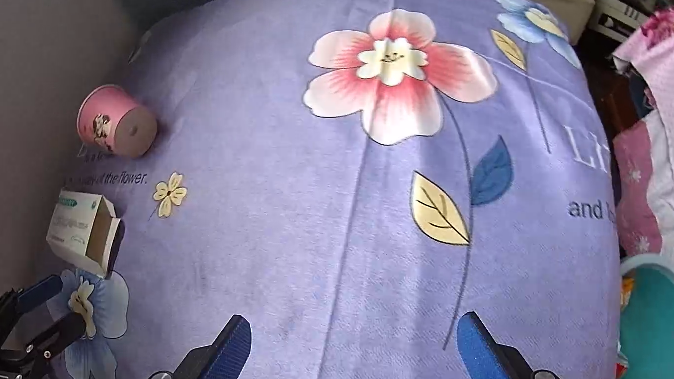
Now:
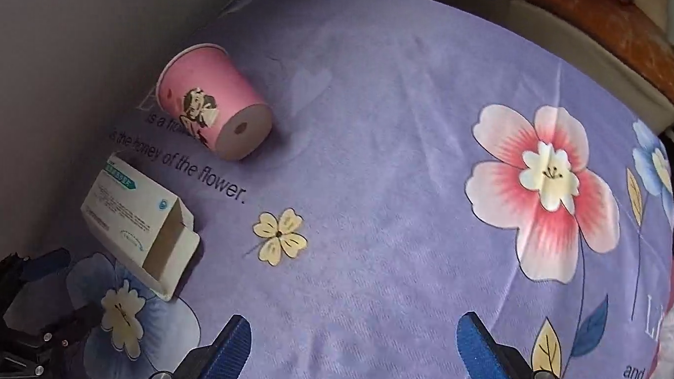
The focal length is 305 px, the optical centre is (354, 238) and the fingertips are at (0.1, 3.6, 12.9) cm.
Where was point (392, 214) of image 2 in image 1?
[245, 143]
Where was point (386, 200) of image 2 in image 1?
[240, 135]
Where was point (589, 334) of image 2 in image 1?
[491, 178]
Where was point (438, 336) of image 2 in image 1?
[300, 223]
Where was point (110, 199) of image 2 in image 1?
[63, 220]
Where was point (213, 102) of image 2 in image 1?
[108, 117]
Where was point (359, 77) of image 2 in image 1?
[217, 63]
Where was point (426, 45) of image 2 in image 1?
[268, 19]
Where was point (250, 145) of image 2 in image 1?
[146, 142]
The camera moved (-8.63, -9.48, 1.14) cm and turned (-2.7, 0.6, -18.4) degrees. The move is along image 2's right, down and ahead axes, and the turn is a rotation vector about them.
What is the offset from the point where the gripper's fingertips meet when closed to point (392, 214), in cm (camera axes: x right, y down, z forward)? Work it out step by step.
Same point in image 1: (245, 143)
Lens distortion: too large to triangulate
Depth by eye: about 21.0 cm
Right of the camera = (x - centre x) * depth / focal length = (392 - 354) * 21.0 / 305 = 2.6 cm
Down from the camera = (y - centre y) * depth / focal length = (214 - 238) * 21.0 / 305 = -1.7 cm
Offset = (right, down, depth) - fingertips = (2.6, -1.7, 21.0) - (0.1, 3.6, 12.9) = (2.5, -5.3, 8.1) cm
Would closing now pinch that exact spot? no
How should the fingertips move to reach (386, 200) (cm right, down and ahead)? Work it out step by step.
Same point in image 1: (240, 135)
Lens distortion: too large to triangulate
Depth by eye: about 21.2 cm
Right of the camera = (x - centre x) * depth / focal length = (386 - 354) * 21.2 / 305 = 2.2 cm
Down from the camera = (y - centre y) * depth / focal length = (200 - 238) * 21.2 / 305 = -2.6 cm
Offset = (right, down, depth) - fingertips = (2.2, -2.6, 21.2) - (0.1, 3.6, 12.9) = (2.1, -6.2, 8.3) cm
Would closing now pinch that exact spot? no
